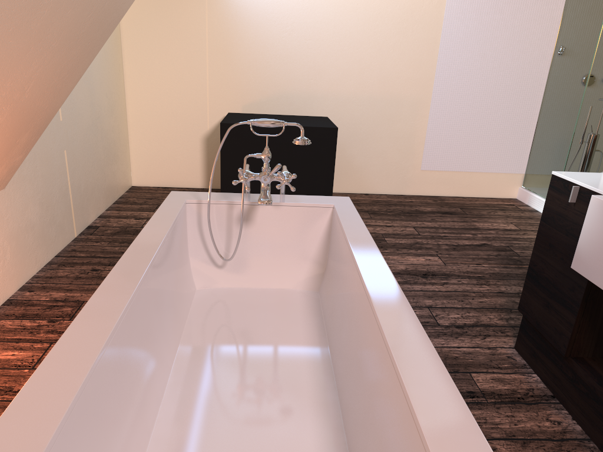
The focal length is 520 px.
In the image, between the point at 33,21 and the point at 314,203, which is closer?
the point at 33,21

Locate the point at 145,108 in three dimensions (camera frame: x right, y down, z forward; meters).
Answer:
(-1.44, -1.28, 4.84)

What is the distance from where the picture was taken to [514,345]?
249 cm

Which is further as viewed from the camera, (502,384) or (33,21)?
(502,384)

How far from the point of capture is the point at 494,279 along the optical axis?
326 cm

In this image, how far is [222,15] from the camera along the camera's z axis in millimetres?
4603

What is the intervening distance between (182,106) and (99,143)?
1.02 m

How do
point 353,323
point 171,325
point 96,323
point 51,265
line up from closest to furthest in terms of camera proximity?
point 96,323
point 353,323
point 171,325
point 51,265

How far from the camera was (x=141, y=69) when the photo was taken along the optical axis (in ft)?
15.5

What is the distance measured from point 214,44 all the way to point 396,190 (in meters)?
2.22

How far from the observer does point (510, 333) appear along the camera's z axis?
8.53 feet

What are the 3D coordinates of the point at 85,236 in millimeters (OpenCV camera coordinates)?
(-1511, -74, 3654)

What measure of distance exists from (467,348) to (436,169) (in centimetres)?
307

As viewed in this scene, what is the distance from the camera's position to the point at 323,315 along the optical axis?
2046 mm

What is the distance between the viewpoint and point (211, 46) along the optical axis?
468 centimetres

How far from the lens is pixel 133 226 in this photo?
154 inches

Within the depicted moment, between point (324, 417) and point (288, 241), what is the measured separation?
935 millimetres

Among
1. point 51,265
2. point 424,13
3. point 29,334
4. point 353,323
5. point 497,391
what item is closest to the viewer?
point 353,323

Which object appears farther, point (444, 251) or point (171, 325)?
point (444, 251)

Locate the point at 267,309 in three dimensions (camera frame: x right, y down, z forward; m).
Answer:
(-0.14, 0.25, 2.08)

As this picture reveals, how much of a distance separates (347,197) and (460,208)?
9.30 ft

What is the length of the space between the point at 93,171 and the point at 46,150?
2.76 feet

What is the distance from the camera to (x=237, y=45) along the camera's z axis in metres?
4.69
